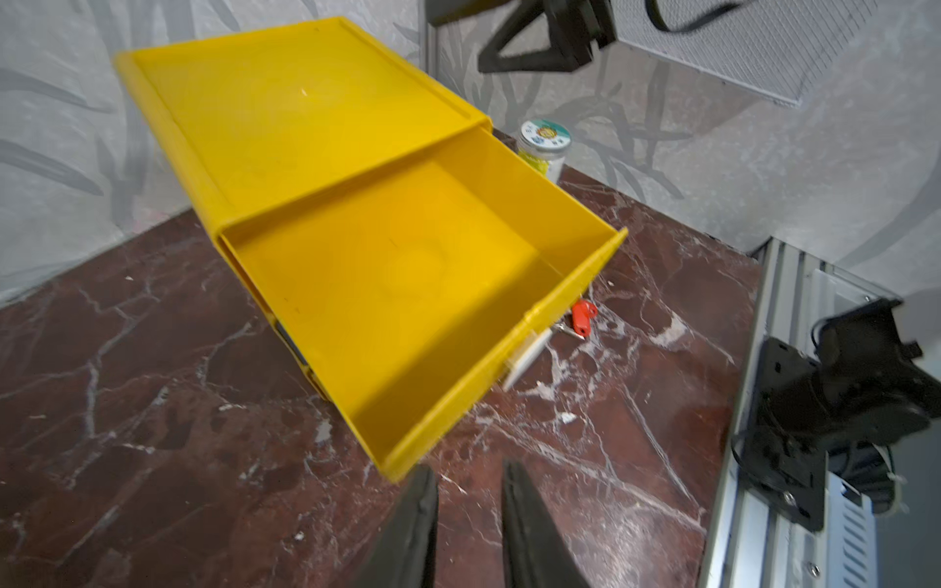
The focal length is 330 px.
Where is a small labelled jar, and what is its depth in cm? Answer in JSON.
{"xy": [544, 141], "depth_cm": 49.0}
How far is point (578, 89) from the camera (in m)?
0.601
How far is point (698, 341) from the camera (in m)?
0.425
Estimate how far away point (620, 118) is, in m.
0.587
